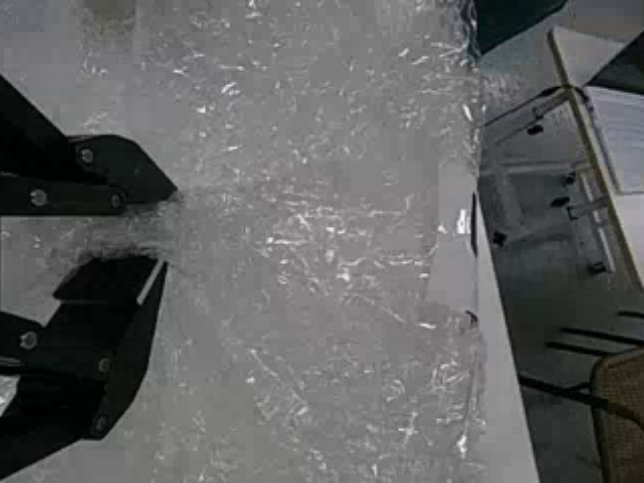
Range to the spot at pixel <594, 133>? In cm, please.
About 83.1 cm.
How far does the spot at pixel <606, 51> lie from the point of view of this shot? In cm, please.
About 96.4 cm.
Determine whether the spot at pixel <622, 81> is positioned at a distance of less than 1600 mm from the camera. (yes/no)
Yes.
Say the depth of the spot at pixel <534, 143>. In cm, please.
About 188.1 cm.
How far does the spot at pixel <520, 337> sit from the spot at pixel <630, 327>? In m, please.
About 0.788 m.
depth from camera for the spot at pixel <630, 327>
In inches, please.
About 76.2 in.
